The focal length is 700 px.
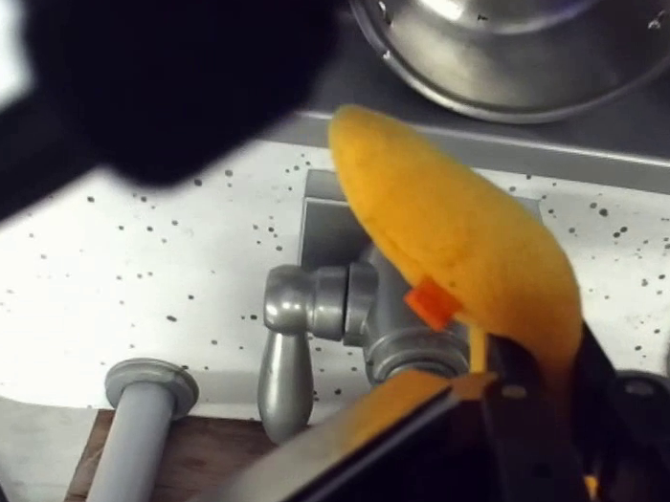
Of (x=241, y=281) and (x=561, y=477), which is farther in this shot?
(x=241, y=281)

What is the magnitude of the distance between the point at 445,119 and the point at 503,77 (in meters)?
0.025

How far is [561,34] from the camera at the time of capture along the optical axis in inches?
8.76

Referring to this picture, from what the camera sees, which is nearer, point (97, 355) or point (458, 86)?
point (458, 86)

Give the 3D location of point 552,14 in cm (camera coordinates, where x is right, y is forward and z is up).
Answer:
(7.0, 22.1, 7.6)

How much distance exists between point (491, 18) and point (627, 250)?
11.0 centimetres

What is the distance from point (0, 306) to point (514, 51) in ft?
0.807

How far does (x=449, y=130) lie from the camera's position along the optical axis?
9.64 inches

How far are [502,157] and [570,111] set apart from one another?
0.030 metres

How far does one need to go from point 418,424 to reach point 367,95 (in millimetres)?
153

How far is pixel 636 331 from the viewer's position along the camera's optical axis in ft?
0.984

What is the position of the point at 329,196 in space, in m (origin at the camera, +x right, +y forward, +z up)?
(-0.001, 0.272, 0.021)

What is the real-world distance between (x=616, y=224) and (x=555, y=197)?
28mm

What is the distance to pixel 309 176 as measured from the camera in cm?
26.9

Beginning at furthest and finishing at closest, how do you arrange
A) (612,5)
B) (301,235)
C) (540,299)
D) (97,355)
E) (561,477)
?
(97,355) > (301,235) > (612,5) > (540,299) > (561,477)

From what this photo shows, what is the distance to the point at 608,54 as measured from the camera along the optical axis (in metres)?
0.219

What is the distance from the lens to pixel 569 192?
25.8 centimetres

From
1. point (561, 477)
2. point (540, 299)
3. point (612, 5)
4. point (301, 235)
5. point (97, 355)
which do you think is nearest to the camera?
point (561, 477)

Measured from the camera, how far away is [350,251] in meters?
0.287

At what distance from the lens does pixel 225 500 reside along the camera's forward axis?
98mm

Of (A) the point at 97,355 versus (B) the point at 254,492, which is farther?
(A) the point at 97,355

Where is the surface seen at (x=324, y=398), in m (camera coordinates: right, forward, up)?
(-0.005, 0.360, -0.075)

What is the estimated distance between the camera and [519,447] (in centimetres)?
9.9
